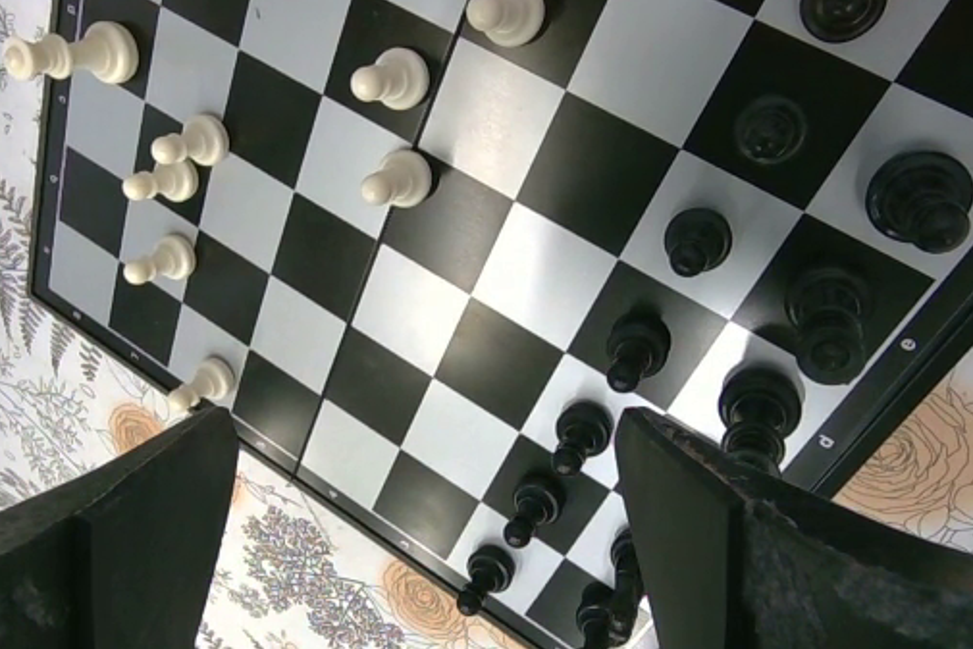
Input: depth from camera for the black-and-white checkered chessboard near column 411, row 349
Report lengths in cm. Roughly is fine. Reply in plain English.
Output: The depth is 24 cm.
